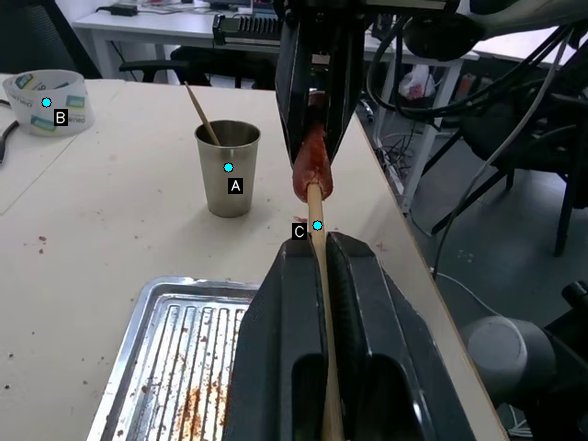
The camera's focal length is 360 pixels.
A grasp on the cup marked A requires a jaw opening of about 5 cm.
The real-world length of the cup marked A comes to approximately 10 cm.
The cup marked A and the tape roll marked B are 33 cm apart.
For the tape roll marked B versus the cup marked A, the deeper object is the tape roll.
